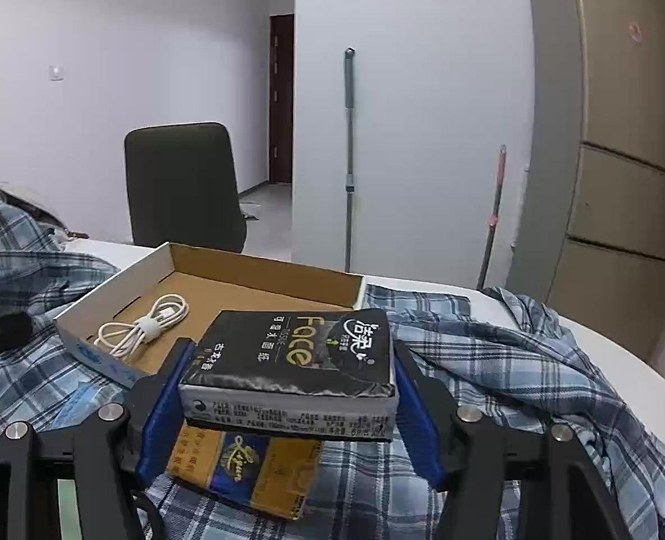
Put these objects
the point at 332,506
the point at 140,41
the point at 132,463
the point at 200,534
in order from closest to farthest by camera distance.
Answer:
the point at 132,463, the point at 200,534, the point at 332,506, the point at 140,41

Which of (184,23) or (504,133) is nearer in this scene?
(504,133)

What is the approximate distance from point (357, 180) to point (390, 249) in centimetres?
32.1

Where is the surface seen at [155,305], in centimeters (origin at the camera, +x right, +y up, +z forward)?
(-17.5, -3.8, 31.0)

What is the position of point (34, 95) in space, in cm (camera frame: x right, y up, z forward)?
(-147.9, 89.2, 107.9)

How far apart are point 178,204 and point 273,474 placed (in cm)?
105.0

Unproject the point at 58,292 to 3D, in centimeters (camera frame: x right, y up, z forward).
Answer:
(-28.7, -2.8, 28.0)

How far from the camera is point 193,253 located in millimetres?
383

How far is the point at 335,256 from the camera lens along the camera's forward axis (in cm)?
151.8

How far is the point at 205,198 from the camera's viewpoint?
1066mm

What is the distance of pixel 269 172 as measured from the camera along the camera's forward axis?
425.5cm

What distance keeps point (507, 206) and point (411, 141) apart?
18.43 inches

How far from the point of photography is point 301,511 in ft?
0.497

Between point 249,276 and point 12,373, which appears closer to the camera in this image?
point 12,373

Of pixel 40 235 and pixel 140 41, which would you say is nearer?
pixel 40 235

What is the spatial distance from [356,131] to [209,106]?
2.108 m

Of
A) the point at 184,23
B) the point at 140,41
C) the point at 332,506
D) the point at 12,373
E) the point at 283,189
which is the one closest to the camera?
the point at 332,506

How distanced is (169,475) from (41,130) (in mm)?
1930

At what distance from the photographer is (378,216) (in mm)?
1399

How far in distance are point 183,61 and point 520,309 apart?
2875mm

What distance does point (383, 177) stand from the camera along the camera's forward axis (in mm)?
1331

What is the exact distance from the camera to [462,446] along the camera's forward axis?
0.232ft

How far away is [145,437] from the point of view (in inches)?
2.58
